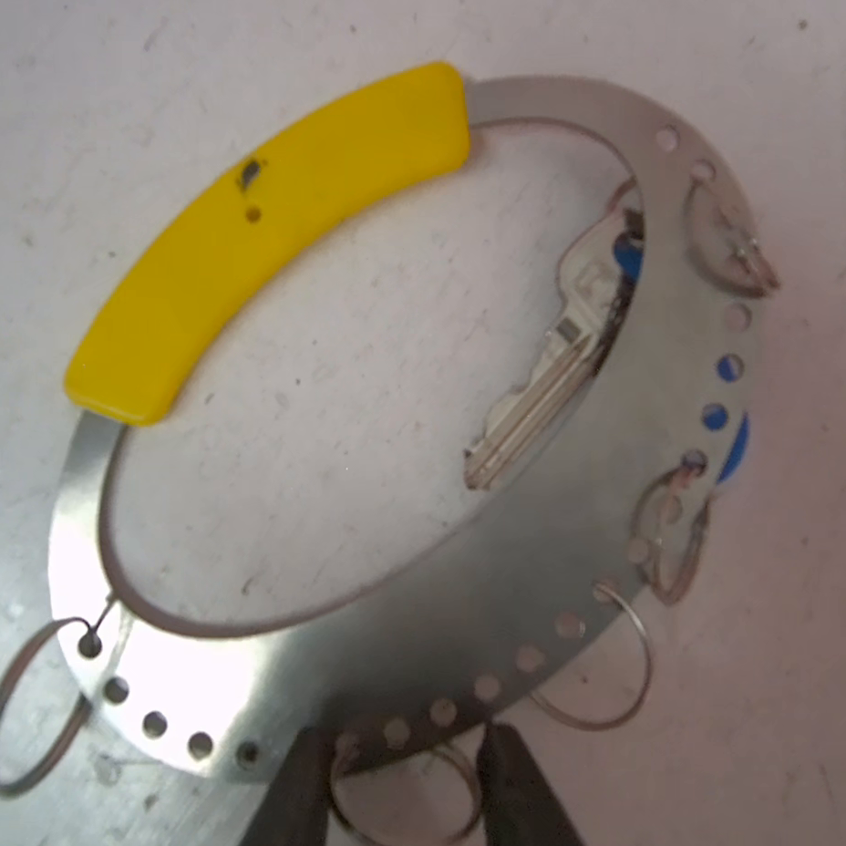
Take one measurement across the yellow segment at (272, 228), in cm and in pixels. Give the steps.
Real span: about 8.3 cm
Edge pixels: (71, 399), (457, 72)
Span in pixels = sqrt((457 - 71)^2 + (399 - 72)^2) = 506 px
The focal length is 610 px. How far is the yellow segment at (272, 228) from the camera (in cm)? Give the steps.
Distance = focal length * real span / span in pixels = 610 * 8.3 / 506 = 10.0 cm
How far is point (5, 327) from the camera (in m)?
0.105
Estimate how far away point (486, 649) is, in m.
0.102
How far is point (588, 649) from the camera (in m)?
0.109
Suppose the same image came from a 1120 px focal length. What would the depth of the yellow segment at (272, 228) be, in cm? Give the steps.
Distance = focal length * real span / span in pixels = 1120 * 8.3 / 506 = 18.4 cm
